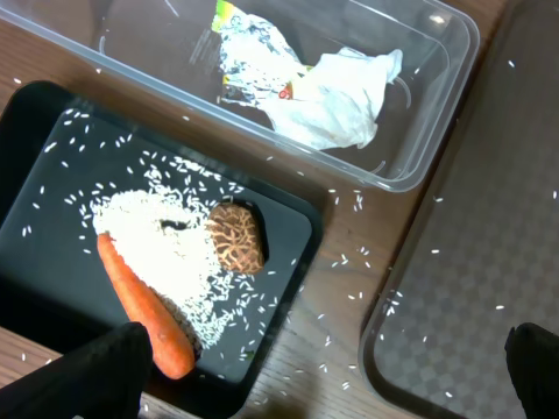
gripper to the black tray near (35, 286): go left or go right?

left

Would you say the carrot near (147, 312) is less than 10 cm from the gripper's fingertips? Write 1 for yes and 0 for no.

0

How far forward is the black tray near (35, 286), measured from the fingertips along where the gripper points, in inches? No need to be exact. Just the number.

8

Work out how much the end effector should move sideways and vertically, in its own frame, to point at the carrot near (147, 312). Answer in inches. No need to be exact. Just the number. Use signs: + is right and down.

[-6, 6]

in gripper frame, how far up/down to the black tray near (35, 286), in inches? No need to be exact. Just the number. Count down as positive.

5

